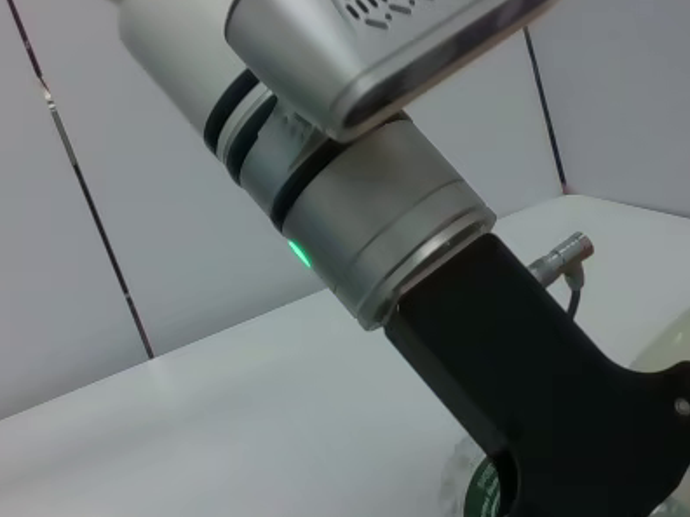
Which is the more distant of the spot at (467,298) and the spot at (335,340)?
The spot at (335,340).
Let me know whether the spot at (204,347) is farther from the camera than 50 cm.
Yes.
Please report the distance between the lens and the spot at (27,35). I need it in centimeters.
82 cm.
Estimate how far the spot at (216,181) lies from the spot at (495,392) in the physical scene. I need it in centimeters.
63 cm.
